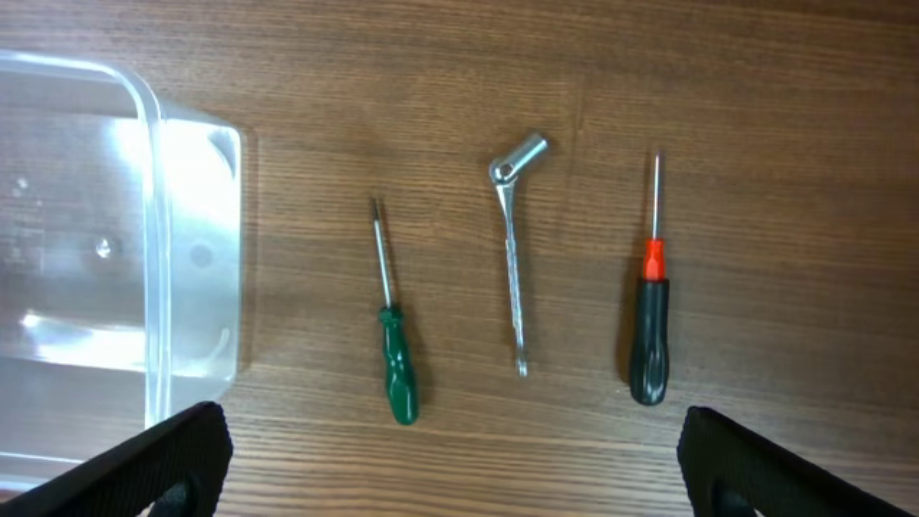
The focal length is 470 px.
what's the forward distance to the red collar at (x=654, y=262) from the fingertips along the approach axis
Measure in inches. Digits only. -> 6.6
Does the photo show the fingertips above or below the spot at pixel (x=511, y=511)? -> Above
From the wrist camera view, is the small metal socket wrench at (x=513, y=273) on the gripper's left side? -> No
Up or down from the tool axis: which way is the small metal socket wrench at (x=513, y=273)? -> down
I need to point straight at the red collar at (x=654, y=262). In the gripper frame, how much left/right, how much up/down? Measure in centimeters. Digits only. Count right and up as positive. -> +11.2, -4.1
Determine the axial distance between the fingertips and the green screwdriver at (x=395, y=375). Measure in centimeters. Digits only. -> 15.2
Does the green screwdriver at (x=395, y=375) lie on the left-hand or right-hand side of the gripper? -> left
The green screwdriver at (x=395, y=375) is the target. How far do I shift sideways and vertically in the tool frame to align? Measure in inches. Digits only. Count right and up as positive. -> -1.4, -4.3
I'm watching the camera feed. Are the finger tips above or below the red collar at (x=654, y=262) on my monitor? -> Below
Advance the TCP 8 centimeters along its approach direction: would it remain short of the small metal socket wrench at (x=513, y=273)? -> Yes
